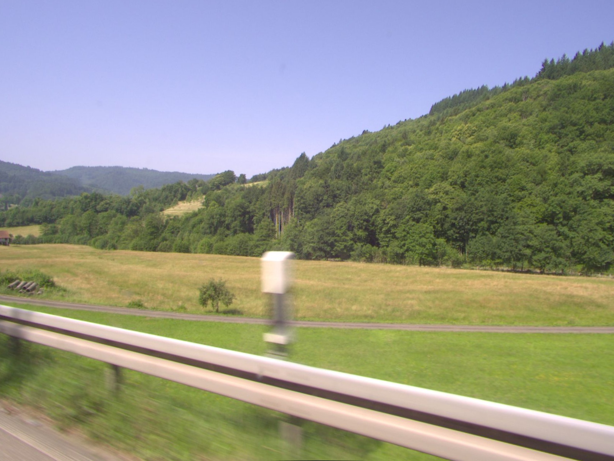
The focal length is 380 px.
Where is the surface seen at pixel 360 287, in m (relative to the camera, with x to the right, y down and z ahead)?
(9.50, 9.73, 66.61)

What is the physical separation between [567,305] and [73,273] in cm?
9184

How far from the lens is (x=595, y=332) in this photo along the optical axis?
42152 mm

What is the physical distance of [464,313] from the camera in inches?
2030

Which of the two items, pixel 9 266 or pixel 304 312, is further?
pixel 9 266

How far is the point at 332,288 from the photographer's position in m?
65.3

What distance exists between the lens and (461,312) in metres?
51.9

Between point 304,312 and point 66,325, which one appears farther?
point 304,312

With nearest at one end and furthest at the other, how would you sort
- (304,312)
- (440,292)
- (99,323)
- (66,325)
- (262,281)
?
(66,325) < (99,323) < (304,312) < (440,292) < (262,281)

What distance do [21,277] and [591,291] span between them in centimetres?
9138

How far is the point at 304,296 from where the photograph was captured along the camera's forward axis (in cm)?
5994

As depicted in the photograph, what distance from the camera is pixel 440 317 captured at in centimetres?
4927

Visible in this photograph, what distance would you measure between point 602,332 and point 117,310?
57.0 meters

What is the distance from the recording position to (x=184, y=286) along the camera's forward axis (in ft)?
227

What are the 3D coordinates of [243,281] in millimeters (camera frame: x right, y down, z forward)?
(-11971, 9329, 71409)

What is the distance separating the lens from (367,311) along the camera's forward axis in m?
53.0

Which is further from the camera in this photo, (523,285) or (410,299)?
(523,285)

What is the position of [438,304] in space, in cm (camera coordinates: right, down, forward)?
(1924, 1045, 5460)

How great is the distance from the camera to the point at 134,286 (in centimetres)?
7143

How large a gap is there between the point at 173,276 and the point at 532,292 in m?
67.3

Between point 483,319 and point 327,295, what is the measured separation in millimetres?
23221

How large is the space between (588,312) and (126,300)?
66.7m

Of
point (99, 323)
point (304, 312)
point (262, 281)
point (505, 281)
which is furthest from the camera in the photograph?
point (505, 281)
